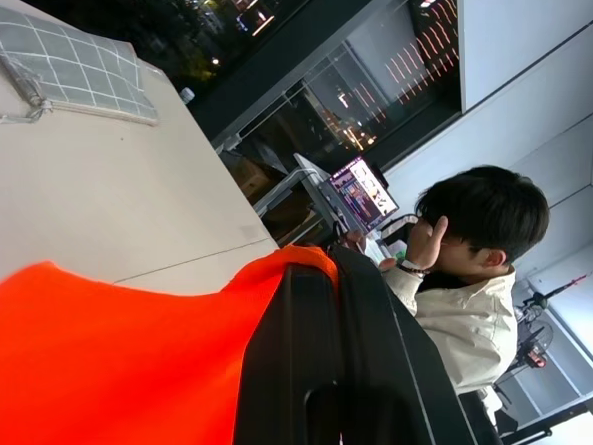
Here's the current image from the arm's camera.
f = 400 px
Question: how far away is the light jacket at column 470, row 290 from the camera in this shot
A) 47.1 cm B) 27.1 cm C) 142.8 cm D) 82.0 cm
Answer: D)

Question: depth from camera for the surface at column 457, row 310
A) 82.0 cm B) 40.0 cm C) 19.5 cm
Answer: A)

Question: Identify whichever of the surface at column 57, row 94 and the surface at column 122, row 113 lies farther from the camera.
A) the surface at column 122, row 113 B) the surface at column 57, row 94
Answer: A)

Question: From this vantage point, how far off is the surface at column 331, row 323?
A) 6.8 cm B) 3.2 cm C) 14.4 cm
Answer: A)

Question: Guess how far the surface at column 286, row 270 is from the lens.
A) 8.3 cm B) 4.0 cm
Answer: A)

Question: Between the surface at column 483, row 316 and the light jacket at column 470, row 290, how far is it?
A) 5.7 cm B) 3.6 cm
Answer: A)

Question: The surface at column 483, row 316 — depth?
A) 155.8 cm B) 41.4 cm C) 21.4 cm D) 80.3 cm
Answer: D)

